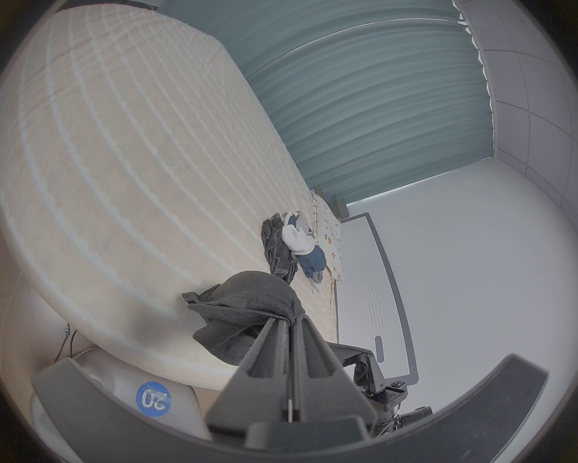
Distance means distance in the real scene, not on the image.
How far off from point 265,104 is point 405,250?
1.767 meters

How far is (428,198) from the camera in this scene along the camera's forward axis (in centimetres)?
127.2

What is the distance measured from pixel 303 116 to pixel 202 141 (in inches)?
50.74

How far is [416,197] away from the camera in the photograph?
1.371 metres

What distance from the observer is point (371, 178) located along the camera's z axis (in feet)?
5.375

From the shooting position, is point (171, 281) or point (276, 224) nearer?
point (171, 281)

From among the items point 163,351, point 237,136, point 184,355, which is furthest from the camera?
point 237,136

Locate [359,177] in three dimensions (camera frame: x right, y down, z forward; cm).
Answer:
(78.2, -60.8, 165.5)

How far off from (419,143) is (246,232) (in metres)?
1.934

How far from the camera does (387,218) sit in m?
1.393

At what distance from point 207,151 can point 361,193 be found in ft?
5.817

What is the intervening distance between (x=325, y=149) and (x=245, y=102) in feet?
3.199

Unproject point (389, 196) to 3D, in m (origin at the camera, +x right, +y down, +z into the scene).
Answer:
(1.140, -0.402, 1.607)

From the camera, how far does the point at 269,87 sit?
3.792ft

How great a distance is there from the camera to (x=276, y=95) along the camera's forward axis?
3.953ft

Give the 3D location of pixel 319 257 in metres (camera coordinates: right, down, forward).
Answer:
(0.138, 0.119, 0.709)

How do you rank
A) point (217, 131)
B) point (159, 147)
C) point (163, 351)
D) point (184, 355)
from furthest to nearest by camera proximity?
point (217, 131) → point (159, 147) → point (184, 355) → point (163, 351)

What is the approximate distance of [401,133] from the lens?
124.5cm

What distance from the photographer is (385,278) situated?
0.984 m

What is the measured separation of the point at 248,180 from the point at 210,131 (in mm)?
217

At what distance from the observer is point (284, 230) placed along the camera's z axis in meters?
0.583

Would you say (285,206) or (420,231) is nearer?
(285,206)

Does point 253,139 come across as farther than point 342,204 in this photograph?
No
